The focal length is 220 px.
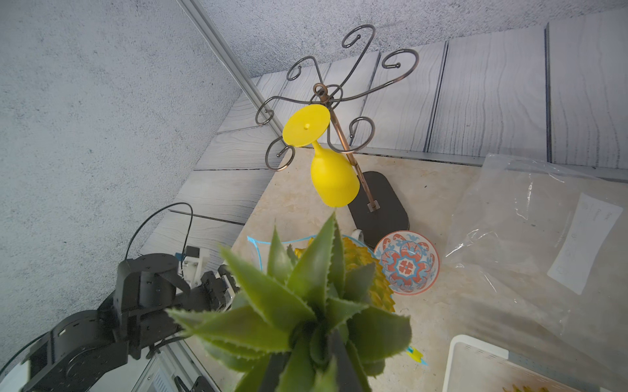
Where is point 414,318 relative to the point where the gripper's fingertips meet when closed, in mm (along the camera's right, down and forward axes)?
(200, 146, 326)

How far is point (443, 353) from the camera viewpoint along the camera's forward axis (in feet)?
1.25

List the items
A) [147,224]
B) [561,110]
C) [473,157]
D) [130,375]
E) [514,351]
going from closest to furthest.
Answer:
[514,351], [561,110], [473,157], [147,224], [130,375]

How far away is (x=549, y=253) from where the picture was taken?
369 millimetres

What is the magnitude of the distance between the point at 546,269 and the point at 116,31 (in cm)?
92.5

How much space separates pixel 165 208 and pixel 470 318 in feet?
2.38

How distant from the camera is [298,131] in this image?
31.6 cm

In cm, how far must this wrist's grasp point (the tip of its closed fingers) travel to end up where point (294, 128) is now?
28.0

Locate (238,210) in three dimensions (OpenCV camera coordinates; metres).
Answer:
(-0.246, 0.006, 0.758)

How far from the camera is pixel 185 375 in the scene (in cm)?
58.5

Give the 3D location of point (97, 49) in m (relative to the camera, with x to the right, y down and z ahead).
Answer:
(-0.437, -0.307, 0.453)

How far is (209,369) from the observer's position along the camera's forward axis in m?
0.56

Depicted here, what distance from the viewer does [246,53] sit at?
2.057ft

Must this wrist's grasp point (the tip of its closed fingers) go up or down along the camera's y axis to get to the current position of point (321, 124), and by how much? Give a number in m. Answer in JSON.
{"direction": "up", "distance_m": 0.157}

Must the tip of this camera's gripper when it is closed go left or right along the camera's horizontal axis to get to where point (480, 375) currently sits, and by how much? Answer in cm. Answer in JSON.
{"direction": "right", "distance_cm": 26.8}

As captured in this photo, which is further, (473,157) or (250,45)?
(250,45)

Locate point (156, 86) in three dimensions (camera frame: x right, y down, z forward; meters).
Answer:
(-0.373, -0.278, 0.534)

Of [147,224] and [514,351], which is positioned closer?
[514,351]

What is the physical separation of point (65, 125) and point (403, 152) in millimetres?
754

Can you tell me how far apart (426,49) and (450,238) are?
345 millimetres

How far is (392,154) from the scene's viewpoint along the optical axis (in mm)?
606

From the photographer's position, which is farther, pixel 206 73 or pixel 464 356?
pixel 206 73

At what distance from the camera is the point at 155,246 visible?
23.95 inches

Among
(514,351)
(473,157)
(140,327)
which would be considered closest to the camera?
(140,327)

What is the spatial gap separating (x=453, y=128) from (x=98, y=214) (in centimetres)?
82.5

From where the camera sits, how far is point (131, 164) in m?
0.53

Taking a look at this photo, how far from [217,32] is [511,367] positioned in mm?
883
